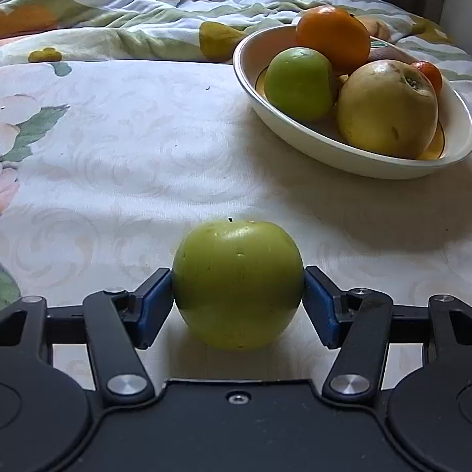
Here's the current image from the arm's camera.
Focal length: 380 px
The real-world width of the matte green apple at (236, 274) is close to 2 inches.
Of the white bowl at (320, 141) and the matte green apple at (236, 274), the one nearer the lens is the matte green apple.
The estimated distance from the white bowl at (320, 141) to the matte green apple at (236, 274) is 4 inches.
